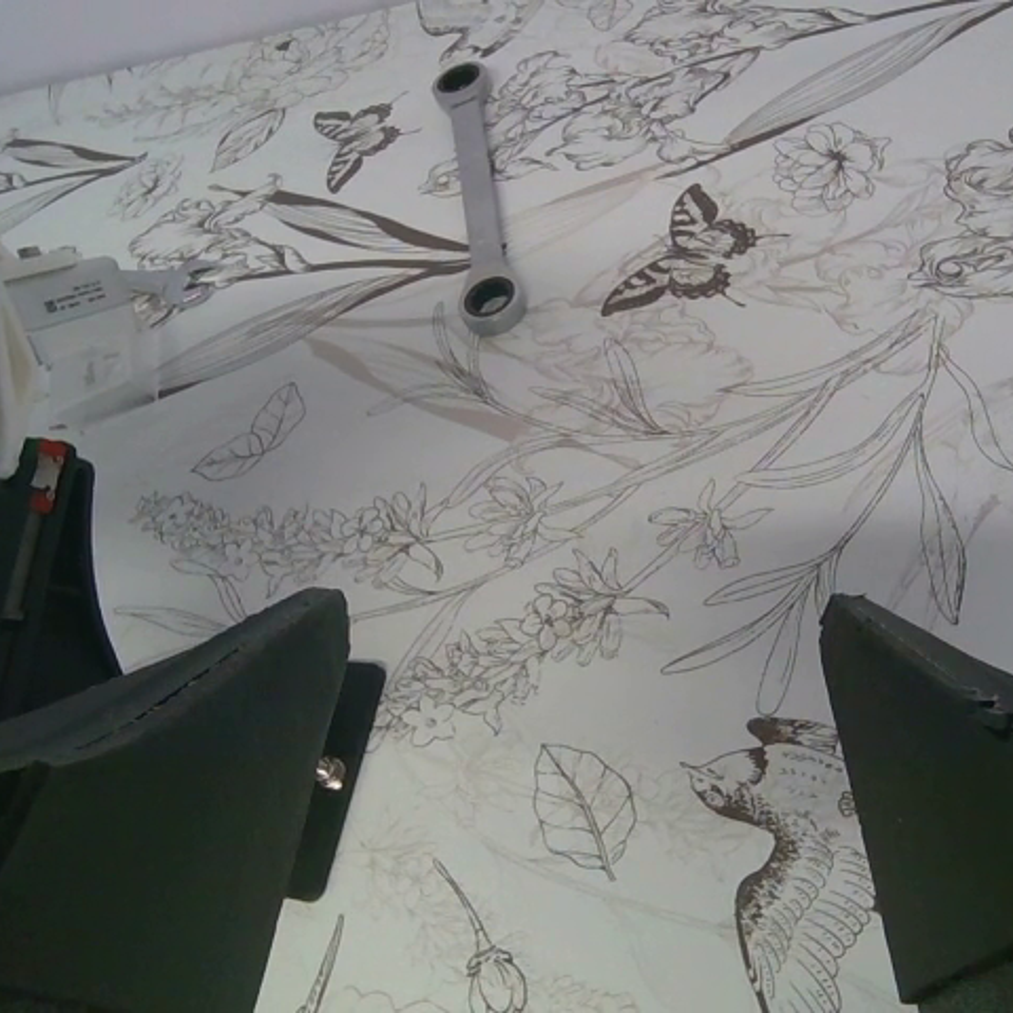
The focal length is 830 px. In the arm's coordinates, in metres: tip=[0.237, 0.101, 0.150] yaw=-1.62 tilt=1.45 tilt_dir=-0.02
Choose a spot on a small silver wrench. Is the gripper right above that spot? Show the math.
Small silver wrench: pixel (492, 304)
Going straight down, the gripper lands at: (704, 803)
Offset right in the picture ≈ -0.086 m
Offset up in the picture ≈ 0.241 m
Picture right, in the arm's axes = (cos(yaw), sin(yaw)) = (cos(-1.62), sin(-1.62)) = (-0.049, -0.999)
Picture up, in the arm's axes = (-sin(yaw), cos(yaw)) = (0.999, -0.049)
Move = offset right · picture right + offset up · picture up = -0.086 · (-0.049, -0.999) + 0.241 · (0.999, -0.049) = (0.245, 0.074) m
Target = tip + move = (0.237, 0.101) + (0.245, 0.074) = (0.482, 0.175) m
Distance to move = √(0.245² + 0.074²) = 0.256 m
Lined up (within 0.02 m)? 0.256 ≥ 0.02, so no
